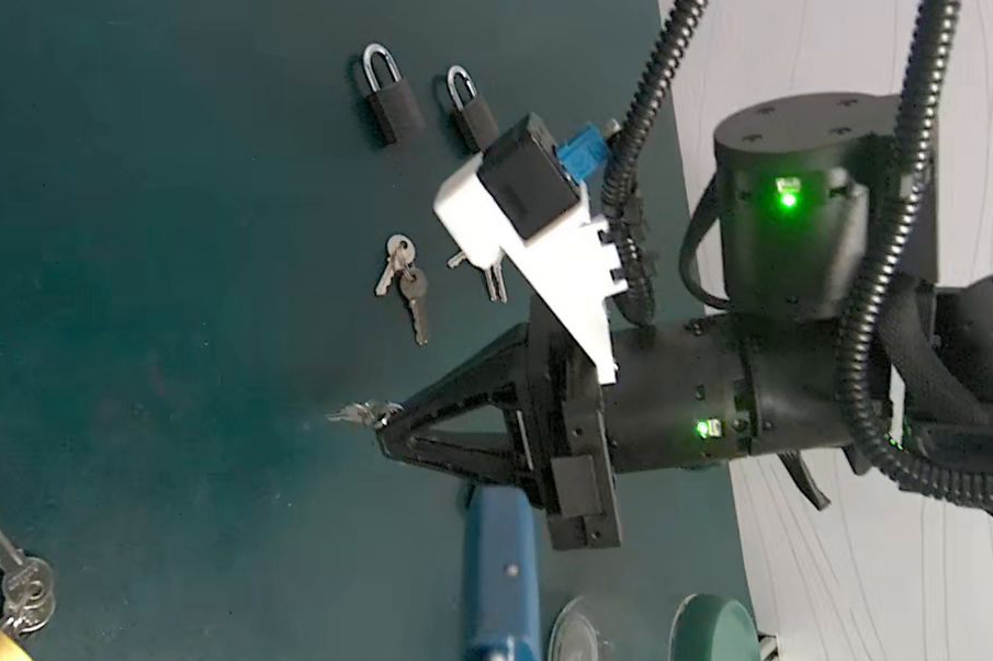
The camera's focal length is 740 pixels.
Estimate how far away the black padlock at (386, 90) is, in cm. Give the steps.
Actual size ≈ 5.3 cm
Edge pixels: (367, 46), (407, 136)
Apparent size = √((407 - 367)² + (136 - 46)²) = 98 px
Distance from the camera = focal length × actual size / apparent size = 740 × 5.3 / 98 = 40.0 cm
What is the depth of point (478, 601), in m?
0.096
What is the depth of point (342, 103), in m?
0.404
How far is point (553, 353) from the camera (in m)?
0.297
